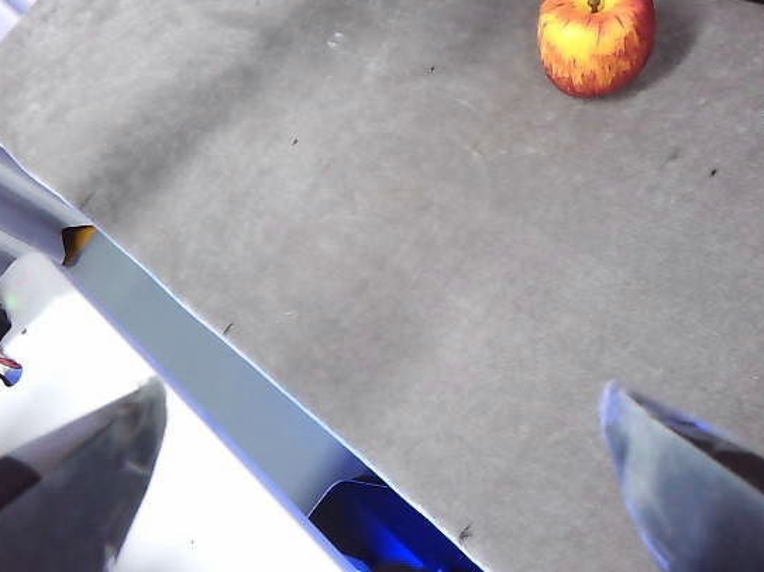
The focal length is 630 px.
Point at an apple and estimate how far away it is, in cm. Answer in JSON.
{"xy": [596, 27], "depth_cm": 36.5}
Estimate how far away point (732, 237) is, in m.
0.351
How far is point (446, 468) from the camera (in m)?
0.358
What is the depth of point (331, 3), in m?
0.557
